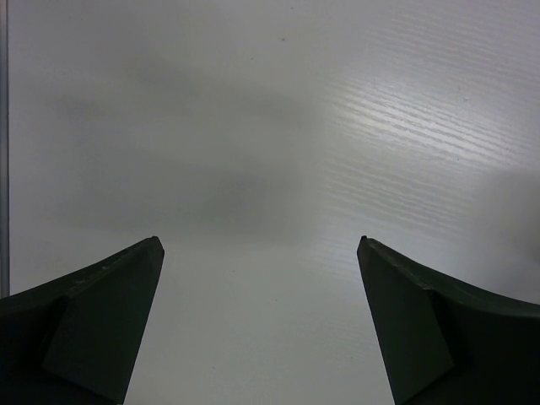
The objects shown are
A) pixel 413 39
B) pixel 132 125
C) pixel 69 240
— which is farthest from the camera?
pixel 69 240

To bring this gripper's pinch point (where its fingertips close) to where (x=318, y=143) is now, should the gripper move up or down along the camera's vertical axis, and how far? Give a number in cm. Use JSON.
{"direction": "up", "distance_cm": 5.7}

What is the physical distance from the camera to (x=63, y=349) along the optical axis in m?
0.079

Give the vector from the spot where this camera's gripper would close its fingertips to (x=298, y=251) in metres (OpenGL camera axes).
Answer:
(0.025, -0.016, -0.091)

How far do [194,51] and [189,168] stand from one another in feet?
0.238

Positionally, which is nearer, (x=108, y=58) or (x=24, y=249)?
(x=108, y=58)

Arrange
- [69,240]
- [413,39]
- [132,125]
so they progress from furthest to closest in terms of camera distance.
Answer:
[69,240] → [132,125] → [413,39]

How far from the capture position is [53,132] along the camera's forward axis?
216 millimetres

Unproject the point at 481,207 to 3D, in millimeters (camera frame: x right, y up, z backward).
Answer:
(143, -4, -225)

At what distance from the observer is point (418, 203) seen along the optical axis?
0.738ft

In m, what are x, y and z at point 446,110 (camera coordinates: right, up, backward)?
(0.108, 0.057, -0.204)

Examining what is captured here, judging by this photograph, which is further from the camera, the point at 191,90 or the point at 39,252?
the point at 39,252

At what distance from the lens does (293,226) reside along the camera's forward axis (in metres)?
0.233

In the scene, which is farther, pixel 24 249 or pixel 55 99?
pixel 24 249

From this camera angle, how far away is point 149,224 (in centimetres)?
23.7

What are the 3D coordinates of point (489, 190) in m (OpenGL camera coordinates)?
(0.146, 0.008, -0.220)

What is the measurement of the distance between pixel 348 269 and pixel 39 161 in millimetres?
230

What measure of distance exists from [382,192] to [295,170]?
0.061 metres

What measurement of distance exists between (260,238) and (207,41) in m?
0.131

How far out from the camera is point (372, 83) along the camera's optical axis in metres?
0.200

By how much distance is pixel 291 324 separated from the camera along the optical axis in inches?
10.32

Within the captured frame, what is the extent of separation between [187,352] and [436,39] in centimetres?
28.9

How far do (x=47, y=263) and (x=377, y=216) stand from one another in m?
0.248

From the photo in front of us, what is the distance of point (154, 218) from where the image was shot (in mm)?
235

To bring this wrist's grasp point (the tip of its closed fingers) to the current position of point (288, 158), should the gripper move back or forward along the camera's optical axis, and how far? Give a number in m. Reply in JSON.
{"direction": "forward", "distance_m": 0.068}

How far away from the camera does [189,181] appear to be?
22.5 centimetres

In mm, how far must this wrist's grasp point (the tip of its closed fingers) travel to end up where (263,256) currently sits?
95
